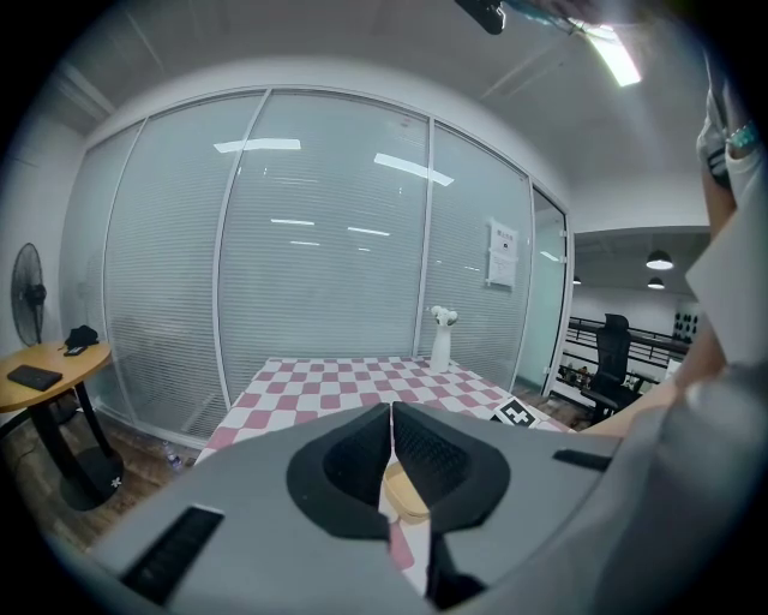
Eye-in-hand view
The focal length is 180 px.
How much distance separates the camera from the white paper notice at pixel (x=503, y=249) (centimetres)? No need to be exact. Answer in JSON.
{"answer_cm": 118}
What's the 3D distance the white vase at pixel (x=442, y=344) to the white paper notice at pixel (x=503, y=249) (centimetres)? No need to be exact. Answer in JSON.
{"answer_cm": 93}
